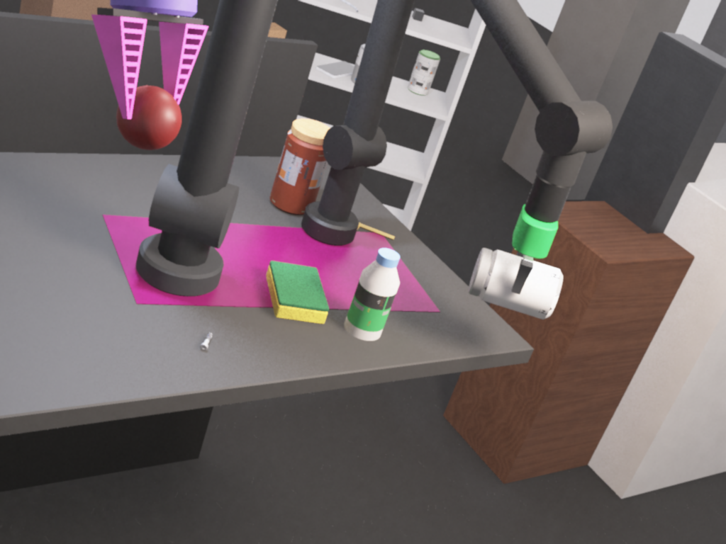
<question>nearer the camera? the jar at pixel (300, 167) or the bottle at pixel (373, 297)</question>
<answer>bottle</answer>
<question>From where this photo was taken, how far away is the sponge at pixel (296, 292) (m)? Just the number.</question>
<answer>1.5</answer>
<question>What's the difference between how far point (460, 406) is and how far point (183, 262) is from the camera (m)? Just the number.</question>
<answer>1.5</answer>
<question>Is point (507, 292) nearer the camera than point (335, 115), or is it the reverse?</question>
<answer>point (507, 292)</answer>
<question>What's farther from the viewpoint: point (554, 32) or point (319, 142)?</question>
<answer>point (554, 32)</answer>
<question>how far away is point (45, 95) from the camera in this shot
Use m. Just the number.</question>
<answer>1.8</answer>
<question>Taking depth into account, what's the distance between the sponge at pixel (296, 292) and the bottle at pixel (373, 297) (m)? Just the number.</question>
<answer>0.1</answer>
